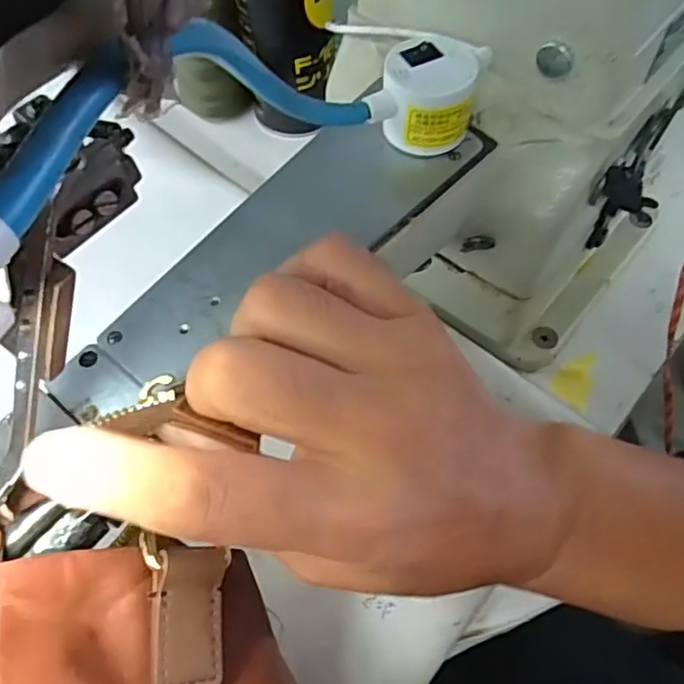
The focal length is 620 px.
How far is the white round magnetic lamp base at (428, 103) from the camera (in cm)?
25.2
